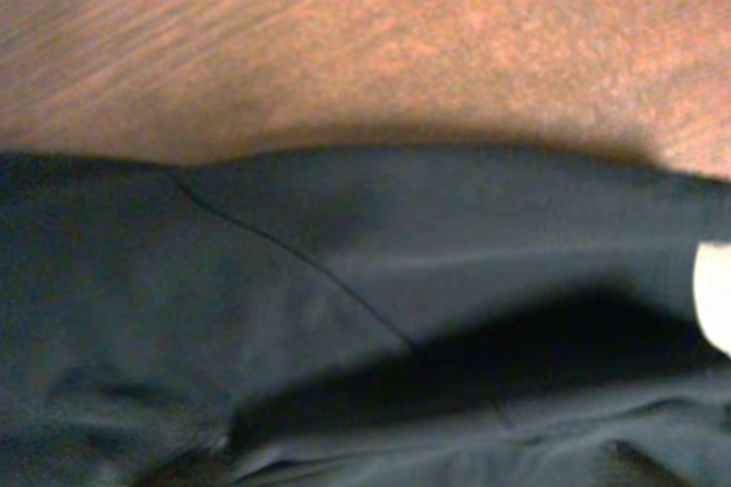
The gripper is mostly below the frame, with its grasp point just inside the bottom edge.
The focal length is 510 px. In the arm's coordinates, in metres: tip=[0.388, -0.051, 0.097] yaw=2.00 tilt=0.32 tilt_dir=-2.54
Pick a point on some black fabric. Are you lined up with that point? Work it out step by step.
Black fabric: pixel (401, 314)
Spot straight below the gripper: (428, 338)
Error right in the image ≈ -0.011 m
Error up in the image ≈ 0.009 m
Image right, in the arm's axes = (cos(yaw), sin(yaw)) = (cos(2.00), sin(2.00)) = (-0.416, 0.909)
Image up, in the arm's axes = (-sin(yaw), cos(yaw)) = (-0.909, -0.416)
Move = error right × image right + error up × image up = -0.011 × (-0.416, 0.909) + 0.009 × (-0.909, -0.416) = (-0.004, -0.014) m
Goal = tip + move = (0.388, -0.051) + (-0.004, -0.014) = (0.384, -0.065) m
Distance to move = √((-0.004)² + (-0.014)²) = 0.015 m
Lined up (within 0.02 m)? 0.015 < 0.02, so yes
